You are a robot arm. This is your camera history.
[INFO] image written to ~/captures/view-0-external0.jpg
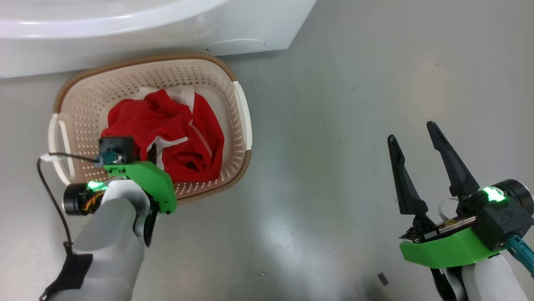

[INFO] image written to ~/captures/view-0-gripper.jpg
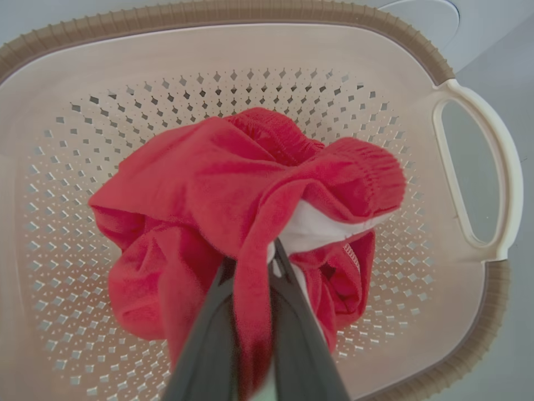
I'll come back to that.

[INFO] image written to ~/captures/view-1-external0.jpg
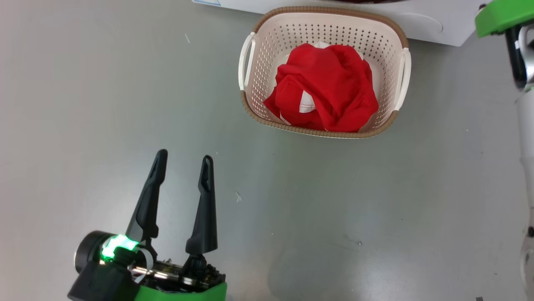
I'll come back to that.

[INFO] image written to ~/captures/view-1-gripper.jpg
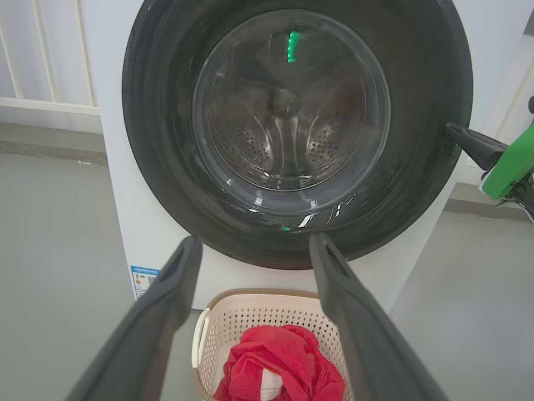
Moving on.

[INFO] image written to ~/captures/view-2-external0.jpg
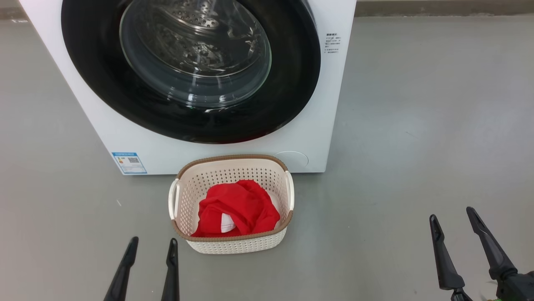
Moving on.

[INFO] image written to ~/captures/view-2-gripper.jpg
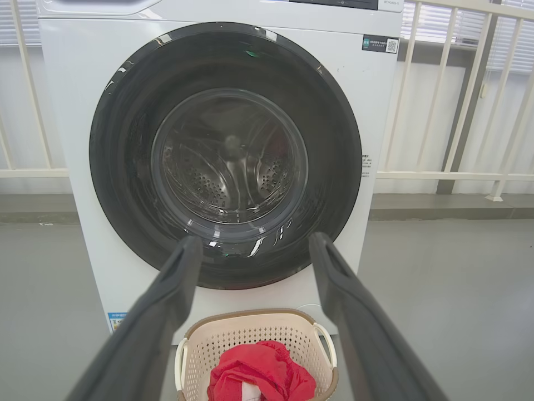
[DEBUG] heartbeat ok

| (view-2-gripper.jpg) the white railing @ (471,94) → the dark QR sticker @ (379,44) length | 150 cm |
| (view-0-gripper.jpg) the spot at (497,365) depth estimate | 36 cm |
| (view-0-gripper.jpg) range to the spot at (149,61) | 21 cm |
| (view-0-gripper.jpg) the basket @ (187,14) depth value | 18 cm |
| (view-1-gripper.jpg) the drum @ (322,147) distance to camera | 48 cm |
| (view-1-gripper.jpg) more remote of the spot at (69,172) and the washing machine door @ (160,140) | The spot at (69,172) |
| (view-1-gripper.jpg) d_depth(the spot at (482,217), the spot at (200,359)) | 92 cm |
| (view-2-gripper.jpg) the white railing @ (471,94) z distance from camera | 158 cm |
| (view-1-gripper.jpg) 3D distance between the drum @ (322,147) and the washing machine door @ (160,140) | 27 cm |
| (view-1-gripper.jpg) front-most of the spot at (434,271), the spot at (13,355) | The spot at (13,355) |
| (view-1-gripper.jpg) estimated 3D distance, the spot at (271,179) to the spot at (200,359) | 34 cm |
